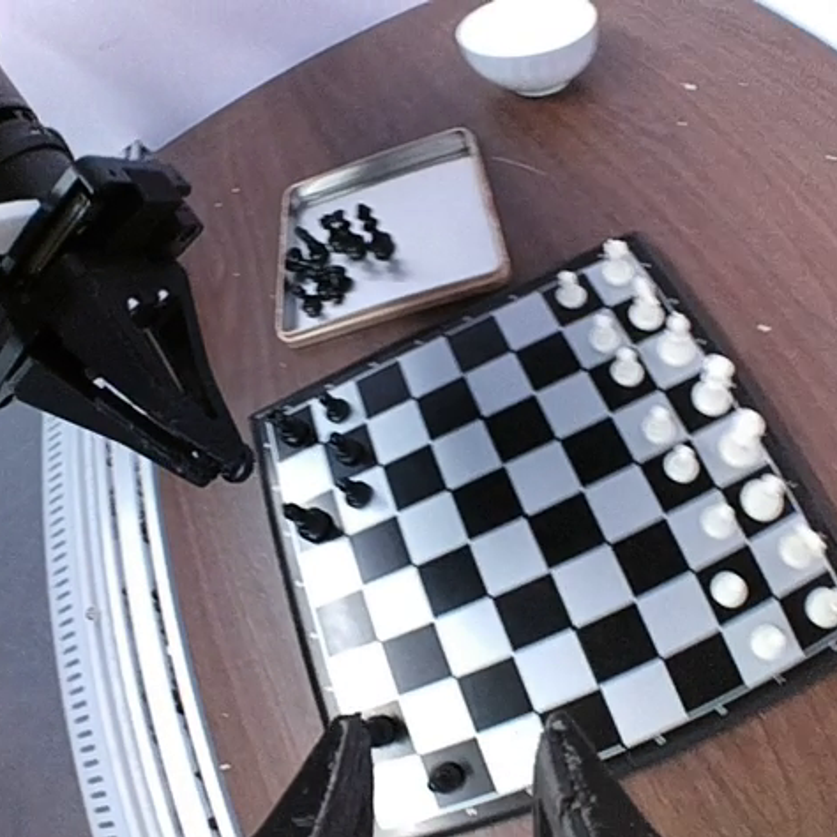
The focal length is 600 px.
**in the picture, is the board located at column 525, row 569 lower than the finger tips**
no

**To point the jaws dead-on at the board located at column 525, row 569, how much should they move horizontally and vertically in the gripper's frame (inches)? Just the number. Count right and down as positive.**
+1.5, +3.9

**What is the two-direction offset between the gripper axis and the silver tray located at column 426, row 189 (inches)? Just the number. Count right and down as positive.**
-0.6, -2.8

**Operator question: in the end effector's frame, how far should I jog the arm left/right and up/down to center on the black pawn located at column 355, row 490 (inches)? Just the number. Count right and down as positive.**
-2.0, +3.2

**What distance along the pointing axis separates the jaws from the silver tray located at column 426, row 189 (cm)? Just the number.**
42.7

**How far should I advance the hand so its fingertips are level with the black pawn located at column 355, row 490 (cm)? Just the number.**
22.5

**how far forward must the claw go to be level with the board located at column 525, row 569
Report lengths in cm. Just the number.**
17.5

